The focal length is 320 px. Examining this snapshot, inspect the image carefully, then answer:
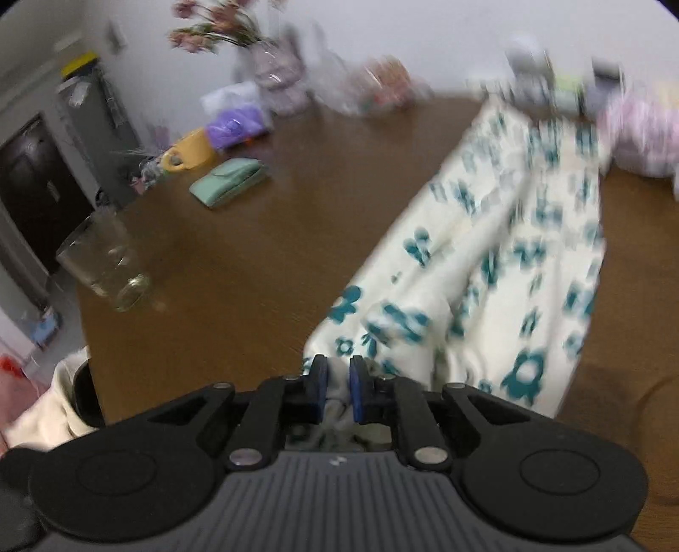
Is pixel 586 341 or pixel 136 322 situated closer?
pixel 586 341

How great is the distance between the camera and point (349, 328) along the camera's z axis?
0.642 ft

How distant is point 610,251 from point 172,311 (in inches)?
15.34

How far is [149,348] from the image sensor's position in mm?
251

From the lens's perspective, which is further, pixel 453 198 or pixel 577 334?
pixel 453 198

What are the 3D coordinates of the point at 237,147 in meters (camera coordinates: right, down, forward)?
(-0.266, -0.350, 0.694)

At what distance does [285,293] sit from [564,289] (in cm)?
20.2

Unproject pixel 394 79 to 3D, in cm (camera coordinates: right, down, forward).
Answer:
(11.2, -47.6, 59.9)

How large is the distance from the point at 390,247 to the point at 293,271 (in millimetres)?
82

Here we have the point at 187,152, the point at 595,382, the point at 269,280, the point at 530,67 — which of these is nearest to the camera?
the point at 595,382

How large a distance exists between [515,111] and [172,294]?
22.83 inches

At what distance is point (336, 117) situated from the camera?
0.620 m

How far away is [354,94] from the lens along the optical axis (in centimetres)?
52.9

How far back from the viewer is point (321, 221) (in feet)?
1.000

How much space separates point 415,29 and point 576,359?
690 mm

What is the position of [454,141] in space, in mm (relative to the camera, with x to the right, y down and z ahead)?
(147, -198, 375)

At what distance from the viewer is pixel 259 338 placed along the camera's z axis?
0.219 m

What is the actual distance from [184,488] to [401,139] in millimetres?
473

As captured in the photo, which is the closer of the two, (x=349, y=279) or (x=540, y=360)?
(x=540, y=360)

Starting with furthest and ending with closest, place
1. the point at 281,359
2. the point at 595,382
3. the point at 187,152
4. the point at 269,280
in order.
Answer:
the point at 187,152 → the point at 269,280 → the point at 281,359 → the point at 595,382

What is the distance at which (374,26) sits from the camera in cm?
54.1

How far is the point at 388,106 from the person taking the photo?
21.50 inches

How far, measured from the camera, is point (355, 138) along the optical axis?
47.1 centimetres
